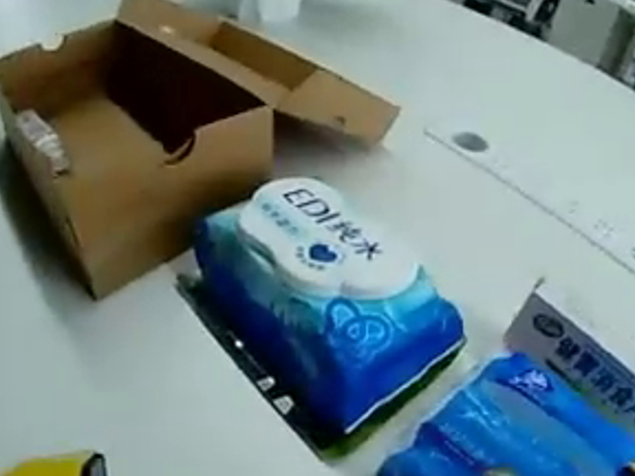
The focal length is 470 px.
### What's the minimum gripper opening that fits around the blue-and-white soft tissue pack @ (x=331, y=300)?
Approximately 0.138 m.

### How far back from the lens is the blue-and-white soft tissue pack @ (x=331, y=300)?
Approximately 0.222 m.

